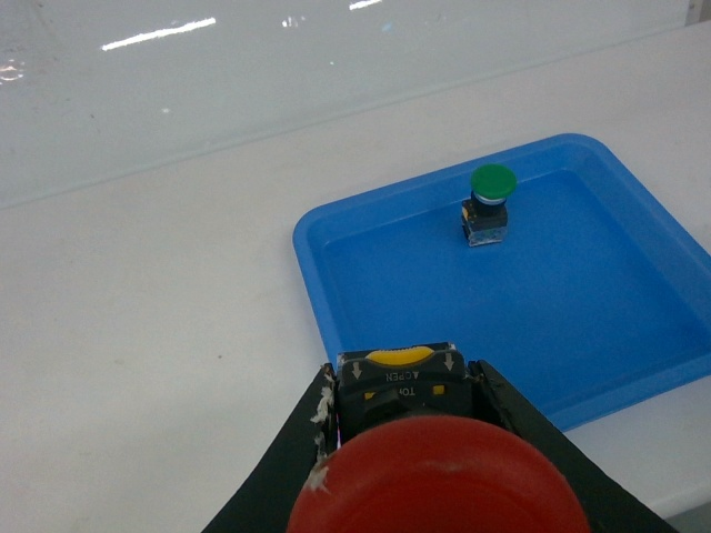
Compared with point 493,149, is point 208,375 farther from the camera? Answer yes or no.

No.

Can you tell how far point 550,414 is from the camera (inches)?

Somewhere near 12.4 inches.

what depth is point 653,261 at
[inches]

Somewhere near 16.0 inches.

